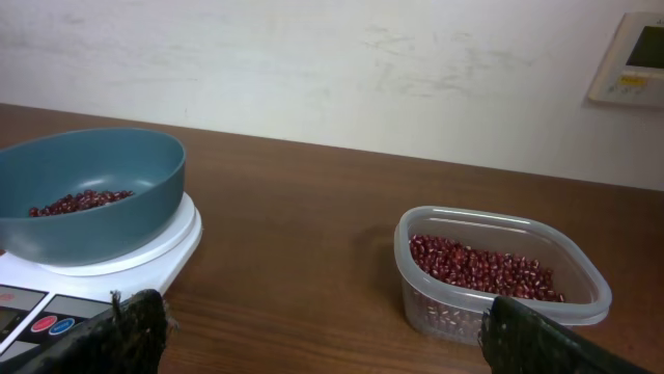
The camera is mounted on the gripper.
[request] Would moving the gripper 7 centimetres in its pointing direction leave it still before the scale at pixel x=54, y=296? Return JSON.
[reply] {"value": true}
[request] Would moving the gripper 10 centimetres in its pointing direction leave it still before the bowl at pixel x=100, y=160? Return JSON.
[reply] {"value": true}
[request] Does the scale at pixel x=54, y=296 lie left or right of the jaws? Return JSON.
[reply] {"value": "left"}
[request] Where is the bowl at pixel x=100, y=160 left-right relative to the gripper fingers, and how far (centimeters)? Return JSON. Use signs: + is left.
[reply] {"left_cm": 25.0}
